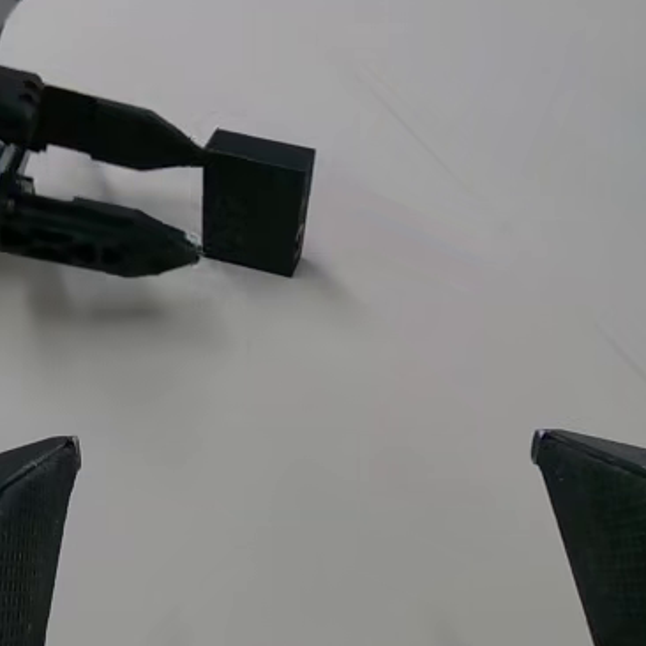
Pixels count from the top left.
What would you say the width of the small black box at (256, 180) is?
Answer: 45 millimetres, roughly.
